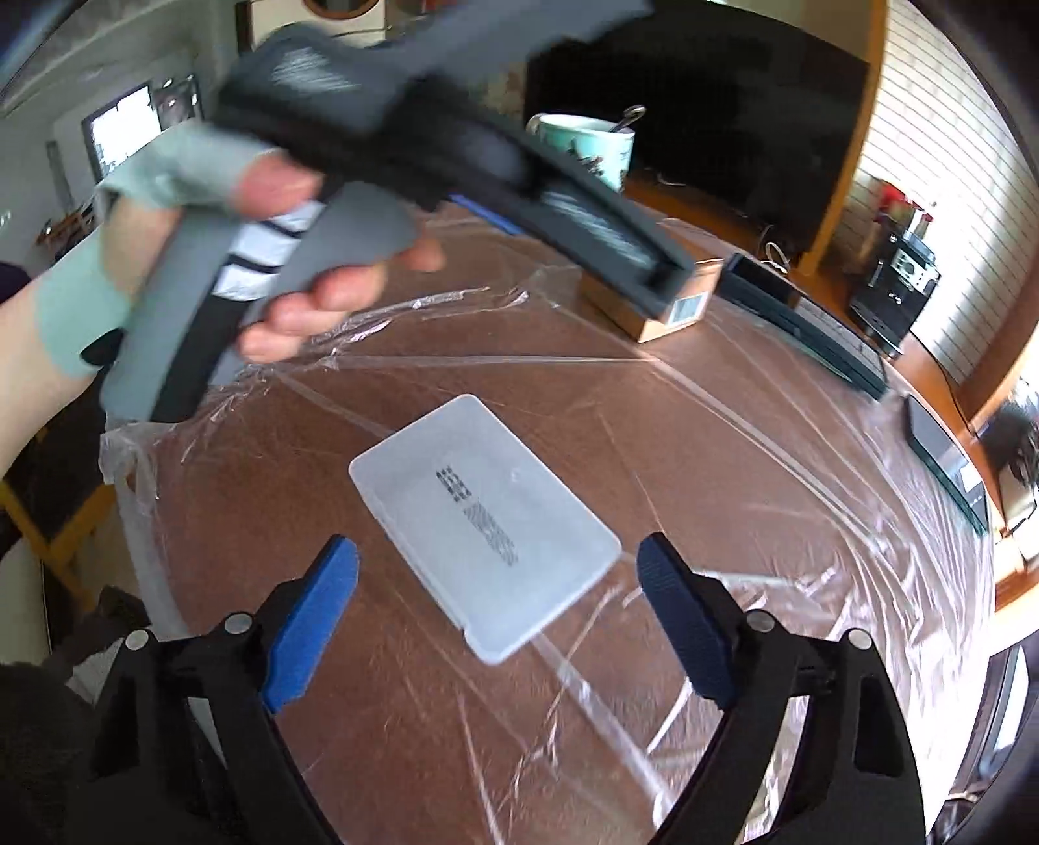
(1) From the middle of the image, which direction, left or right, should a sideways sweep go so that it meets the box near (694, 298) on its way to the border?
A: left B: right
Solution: B: right
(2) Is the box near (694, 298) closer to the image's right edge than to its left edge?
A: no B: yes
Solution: B: yes
